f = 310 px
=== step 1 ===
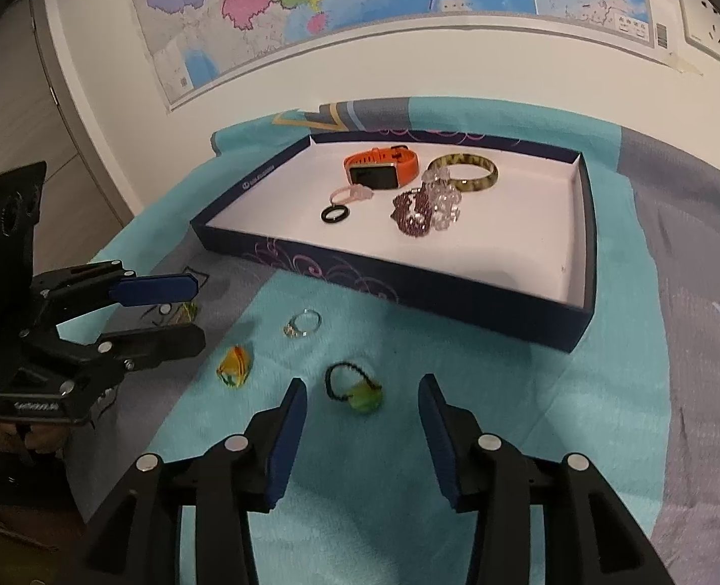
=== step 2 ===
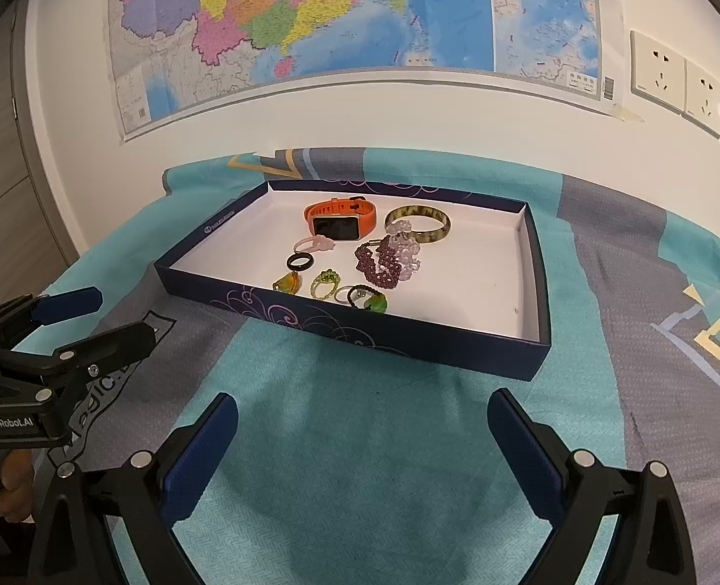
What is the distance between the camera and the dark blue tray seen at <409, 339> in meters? approx. 0.163 m
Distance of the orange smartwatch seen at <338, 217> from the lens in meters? approx. 0.262 m
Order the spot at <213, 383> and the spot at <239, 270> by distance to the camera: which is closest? the spot at <213, 383>
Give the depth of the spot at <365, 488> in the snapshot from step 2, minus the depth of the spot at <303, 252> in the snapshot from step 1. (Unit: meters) -0.061 m
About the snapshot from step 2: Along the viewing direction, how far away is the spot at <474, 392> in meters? approx. 0.151 m
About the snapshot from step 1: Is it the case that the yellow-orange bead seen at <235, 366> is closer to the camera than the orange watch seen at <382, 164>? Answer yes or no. yes
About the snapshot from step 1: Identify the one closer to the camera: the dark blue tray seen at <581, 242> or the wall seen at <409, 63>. the dark blue tray
